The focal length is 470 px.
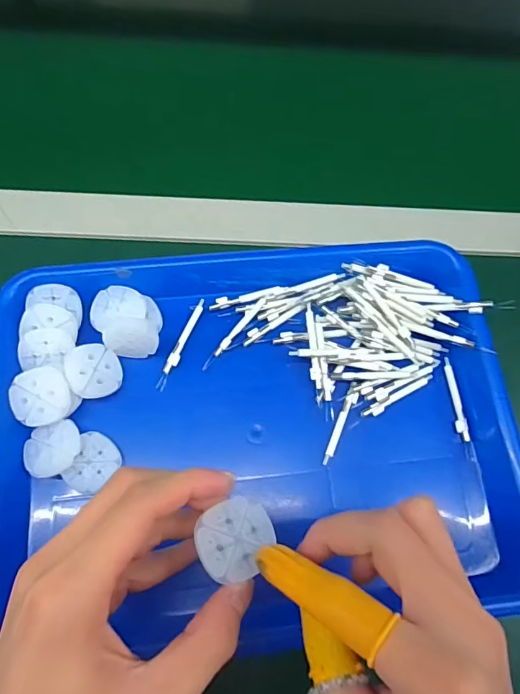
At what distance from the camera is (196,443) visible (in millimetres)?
308

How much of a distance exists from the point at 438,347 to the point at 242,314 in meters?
0.143

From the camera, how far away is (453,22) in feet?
7.564

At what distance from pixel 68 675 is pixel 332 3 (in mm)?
2339

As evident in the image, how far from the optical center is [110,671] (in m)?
0.168

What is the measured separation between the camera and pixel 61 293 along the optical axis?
0.320 meters

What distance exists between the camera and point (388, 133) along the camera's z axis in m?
0.786

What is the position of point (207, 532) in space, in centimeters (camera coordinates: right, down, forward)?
(-2.4, 8.4, 20.9)

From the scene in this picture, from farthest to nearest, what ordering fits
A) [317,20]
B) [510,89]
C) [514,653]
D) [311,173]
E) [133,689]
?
[317,20] → [311,173] → [510,89] → [514,653] → [133,689]

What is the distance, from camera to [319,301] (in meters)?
0.337

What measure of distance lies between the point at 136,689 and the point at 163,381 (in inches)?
7.09

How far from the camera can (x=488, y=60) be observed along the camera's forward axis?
698mm

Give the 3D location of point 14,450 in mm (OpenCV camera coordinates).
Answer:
(-150, 64, 284)

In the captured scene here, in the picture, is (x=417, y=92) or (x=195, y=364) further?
(x=417, y=92)

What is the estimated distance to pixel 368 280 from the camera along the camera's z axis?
1.099 ft

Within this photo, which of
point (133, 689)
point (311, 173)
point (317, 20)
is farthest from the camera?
point (317, 20)

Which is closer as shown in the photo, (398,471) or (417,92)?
(398,471)

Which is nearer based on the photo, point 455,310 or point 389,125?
point 455,310

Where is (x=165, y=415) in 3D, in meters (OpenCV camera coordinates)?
(-0.063, 0.046, 0.311)

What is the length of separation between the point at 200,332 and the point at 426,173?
0.590 metres

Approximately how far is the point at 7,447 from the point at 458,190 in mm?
709

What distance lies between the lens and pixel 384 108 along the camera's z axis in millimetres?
785

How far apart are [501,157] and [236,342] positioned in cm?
57.6
